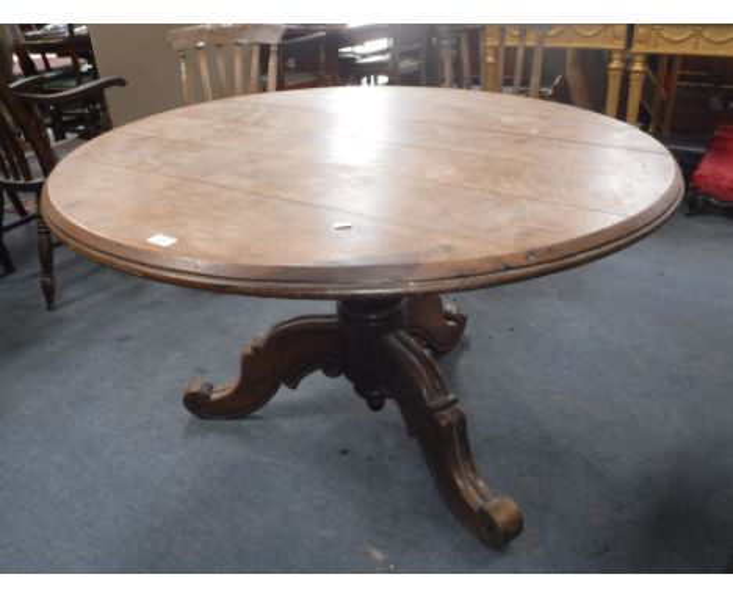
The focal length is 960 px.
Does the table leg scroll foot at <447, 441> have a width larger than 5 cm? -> yes
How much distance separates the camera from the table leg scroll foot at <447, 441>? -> That's 227.0 cm.
